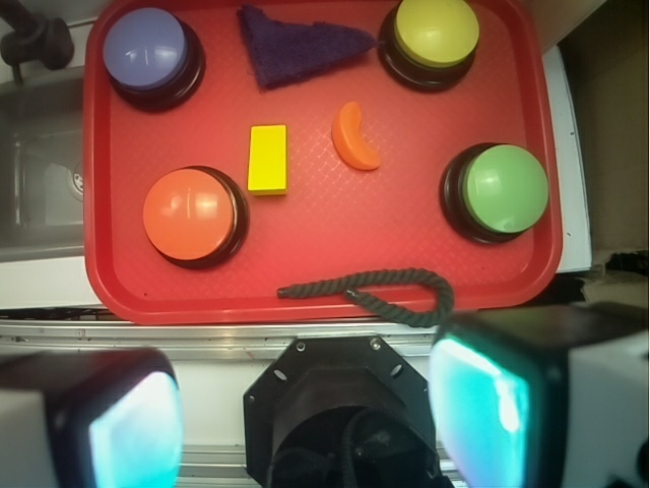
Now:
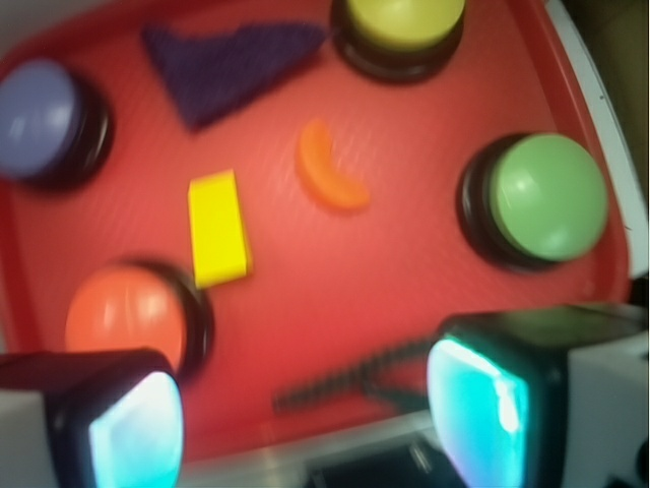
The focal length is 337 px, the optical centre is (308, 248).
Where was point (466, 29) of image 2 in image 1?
[476, 62]
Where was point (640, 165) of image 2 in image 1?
[592, 190]
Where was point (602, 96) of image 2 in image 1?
[573, 132]
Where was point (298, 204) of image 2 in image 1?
[327, 159]
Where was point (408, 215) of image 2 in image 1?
[404, 184]
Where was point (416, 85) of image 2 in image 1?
[431, 94]
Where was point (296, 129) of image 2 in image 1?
[337, 105]
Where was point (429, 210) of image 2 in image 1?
[419, 184]
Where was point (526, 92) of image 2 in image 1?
[510, 116]
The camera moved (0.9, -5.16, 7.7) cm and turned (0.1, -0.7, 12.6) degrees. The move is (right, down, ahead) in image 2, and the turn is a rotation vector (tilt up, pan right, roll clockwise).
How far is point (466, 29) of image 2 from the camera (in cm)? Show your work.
Same point in image 1: (476, 62)
Lens distortion: too large to triangulate
Depth by eye ≈ 22.1 cm
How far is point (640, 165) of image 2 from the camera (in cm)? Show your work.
Same point in image 1: (592, 190)
Lens distortion: too large to triangulate
Depth by eye ≈ 21.7 cm
